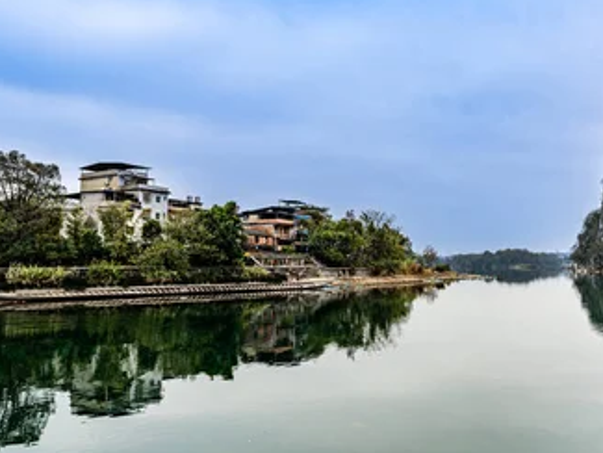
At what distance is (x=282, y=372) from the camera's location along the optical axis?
900 inches

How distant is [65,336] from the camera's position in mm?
31356

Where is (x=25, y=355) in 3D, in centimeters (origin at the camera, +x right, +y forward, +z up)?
(-1131, 2603, -530)

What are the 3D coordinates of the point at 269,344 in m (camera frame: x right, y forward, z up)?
(-1.50, 30.33, -5.89)

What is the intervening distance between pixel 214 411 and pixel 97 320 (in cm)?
2441

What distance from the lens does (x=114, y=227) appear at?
200 ft

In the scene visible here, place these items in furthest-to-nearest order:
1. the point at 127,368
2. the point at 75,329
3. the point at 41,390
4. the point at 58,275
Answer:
the point at 58,275 → the point at 75,329 → the point at 127,368 → the point at 41,390

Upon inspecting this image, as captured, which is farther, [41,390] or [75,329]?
[75,329]

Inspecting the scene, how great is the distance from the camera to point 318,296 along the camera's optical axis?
65.0m

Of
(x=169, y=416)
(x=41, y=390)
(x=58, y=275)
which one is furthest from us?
(x=58, y=275)

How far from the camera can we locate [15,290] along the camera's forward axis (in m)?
51.4

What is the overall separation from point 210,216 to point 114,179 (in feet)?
47.8

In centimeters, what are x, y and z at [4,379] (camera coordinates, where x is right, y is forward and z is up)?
(-997, 2146, -516)

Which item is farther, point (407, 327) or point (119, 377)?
point (407, 327)

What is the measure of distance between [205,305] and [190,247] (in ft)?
38.4

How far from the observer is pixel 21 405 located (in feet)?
59.2

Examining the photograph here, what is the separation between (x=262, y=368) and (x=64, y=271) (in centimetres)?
3555

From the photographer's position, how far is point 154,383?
831 inches

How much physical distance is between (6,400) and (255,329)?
60.7 ft

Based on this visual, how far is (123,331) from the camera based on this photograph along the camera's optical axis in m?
34.0

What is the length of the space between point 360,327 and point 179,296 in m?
27.6

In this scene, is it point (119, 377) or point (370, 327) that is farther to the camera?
point (370, 327)

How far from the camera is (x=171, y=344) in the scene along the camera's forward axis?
2976cm
